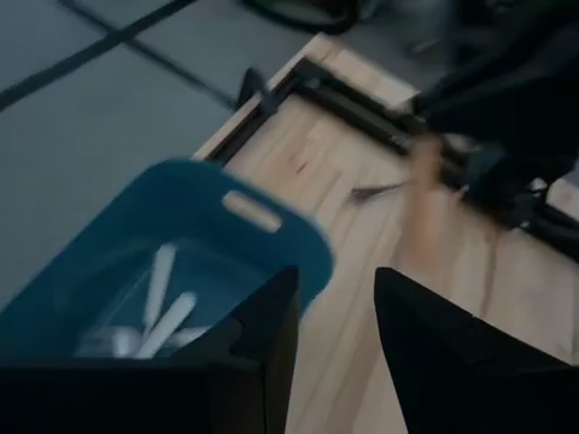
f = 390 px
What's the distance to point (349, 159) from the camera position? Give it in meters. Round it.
Looks like 0.58 m.

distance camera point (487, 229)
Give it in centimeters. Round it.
The depth is 58 cm.

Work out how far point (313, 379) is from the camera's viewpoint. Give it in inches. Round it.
About 16 in from the camera.

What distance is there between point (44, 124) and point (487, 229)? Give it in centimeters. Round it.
153 cm or so.

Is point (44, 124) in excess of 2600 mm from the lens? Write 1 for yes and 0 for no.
0

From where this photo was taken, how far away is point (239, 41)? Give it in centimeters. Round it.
I'd say 205 cm.

